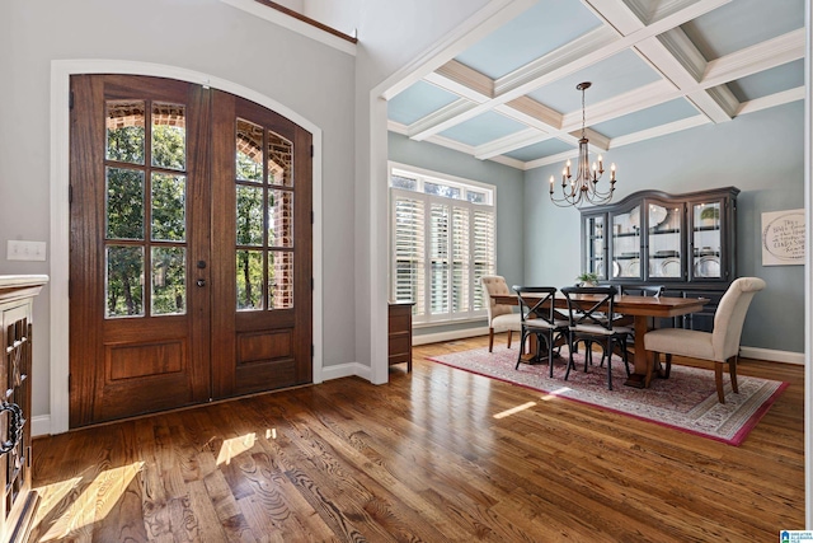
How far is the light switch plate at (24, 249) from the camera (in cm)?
228.7
